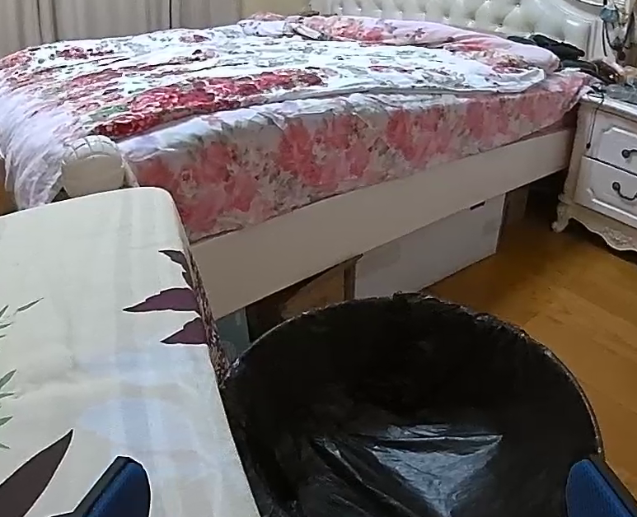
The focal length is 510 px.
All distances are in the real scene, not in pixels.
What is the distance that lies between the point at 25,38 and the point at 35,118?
2087mm

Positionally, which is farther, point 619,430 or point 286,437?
point 619,430

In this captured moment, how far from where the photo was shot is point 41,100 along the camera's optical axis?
1040mm

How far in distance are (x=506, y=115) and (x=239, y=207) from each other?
86.4 centimetres

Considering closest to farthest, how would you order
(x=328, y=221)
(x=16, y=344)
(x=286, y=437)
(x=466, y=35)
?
1. (x=16, y=344)
2. (x=286, y=437)
3. (x=328, y=221)
4. (x=466, y=35)

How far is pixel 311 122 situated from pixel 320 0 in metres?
2.387

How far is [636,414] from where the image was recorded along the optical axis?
101.4 centimetres

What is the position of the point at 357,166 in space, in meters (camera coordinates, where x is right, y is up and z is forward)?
(0.078, 0.191, 1.043)

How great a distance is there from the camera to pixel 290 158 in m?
0.920

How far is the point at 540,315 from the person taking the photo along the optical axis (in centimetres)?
137.0

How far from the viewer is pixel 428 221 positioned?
51.45 inches

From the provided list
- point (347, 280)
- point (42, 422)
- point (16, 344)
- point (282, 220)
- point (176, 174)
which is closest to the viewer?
point (42, 422)

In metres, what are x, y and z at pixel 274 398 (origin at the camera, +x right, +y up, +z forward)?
(-0.035, -0.108, 0.385)

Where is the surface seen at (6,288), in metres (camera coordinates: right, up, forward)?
(-0.242, -0.016, 0.340)

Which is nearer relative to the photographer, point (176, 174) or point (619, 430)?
point (176, 174)

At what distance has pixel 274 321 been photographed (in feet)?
3.666

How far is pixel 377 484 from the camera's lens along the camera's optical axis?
37.8 cm

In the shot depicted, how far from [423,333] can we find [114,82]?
94.7 cm

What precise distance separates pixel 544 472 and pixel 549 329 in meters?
1.104

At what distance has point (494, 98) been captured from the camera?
1.270m

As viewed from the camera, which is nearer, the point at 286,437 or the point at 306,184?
the point at 286,437

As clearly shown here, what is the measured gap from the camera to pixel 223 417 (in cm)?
24.8

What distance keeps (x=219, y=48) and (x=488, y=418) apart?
1.469 meters
